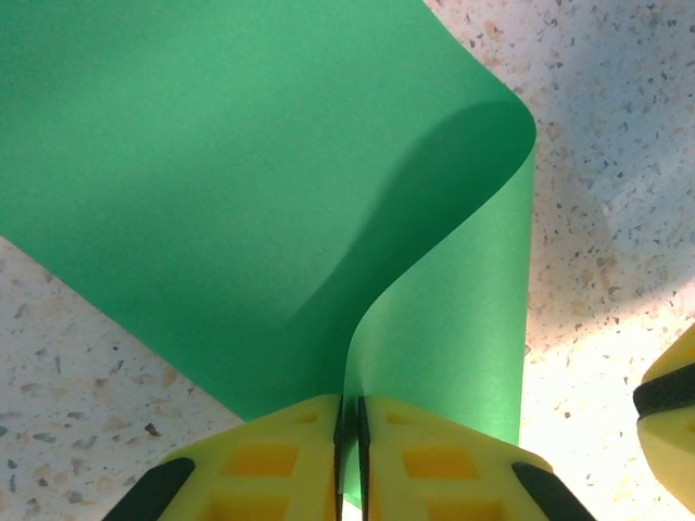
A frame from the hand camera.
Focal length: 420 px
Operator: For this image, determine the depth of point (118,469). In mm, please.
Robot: 90 millimetres.
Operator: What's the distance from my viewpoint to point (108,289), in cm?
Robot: 9 centimetres.
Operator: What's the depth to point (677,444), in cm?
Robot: 7 centimetres.
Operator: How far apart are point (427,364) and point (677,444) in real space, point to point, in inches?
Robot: 2 inches.
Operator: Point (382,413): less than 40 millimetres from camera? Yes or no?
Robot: No.
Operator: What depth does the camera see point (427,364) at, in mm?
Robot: 100 millimetres.
